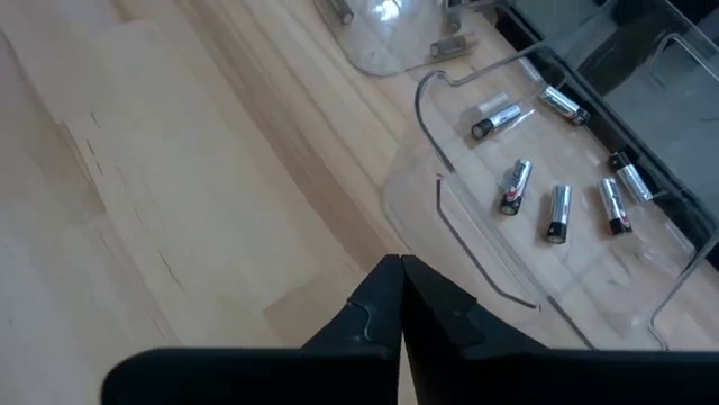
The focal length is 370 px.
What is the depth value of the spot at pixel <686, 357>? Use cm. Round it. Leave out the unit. 3
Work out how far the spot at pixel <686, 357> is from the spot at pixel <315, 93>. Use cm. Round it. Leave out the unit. 29
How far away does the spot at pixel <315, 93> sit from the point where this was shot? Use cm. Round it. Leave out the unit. 29
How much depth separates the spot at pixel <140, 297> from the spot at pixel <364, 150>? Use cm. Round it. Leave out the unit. 7
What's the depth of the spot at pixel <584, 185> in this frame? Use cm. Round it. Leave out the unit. 32
